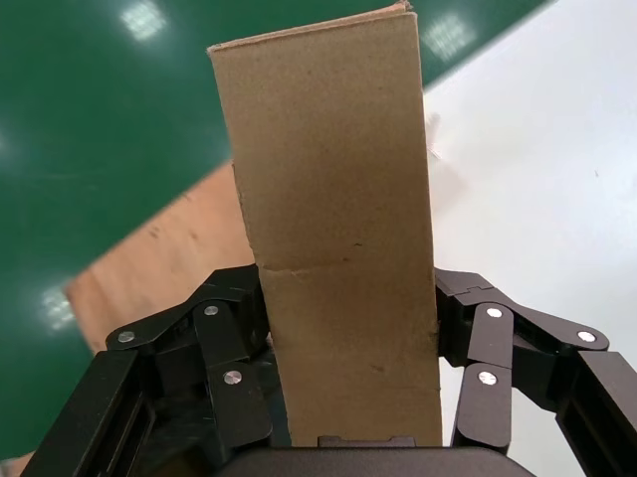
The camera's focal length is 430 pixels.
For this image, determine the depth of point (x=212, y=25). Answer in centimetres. 58.7 cm
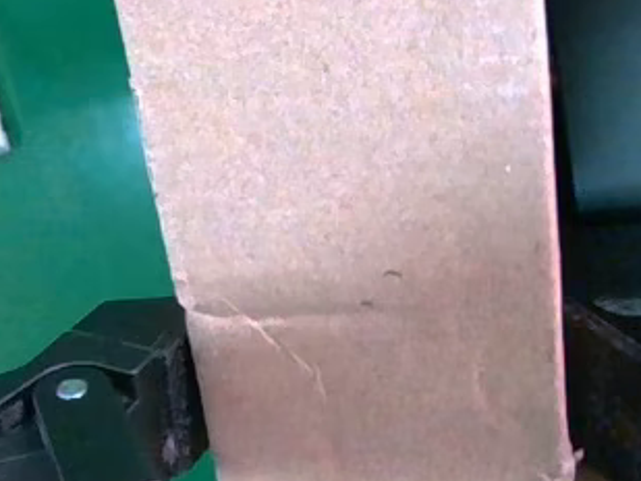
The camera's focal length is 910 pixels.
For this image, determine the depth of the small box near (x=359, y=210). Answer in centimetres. 12.6 cm
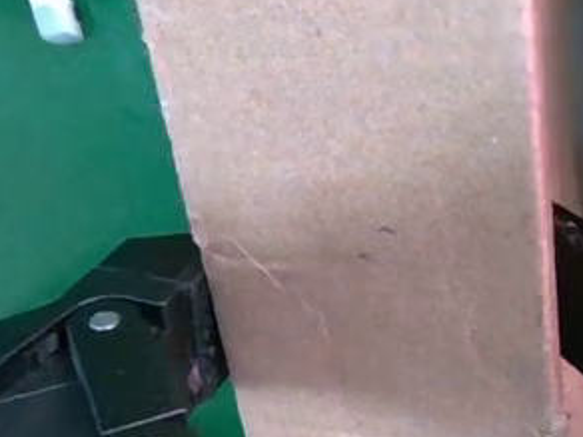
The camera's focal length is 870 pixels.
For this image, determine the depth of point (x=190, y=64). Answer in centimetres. 12.7 cm
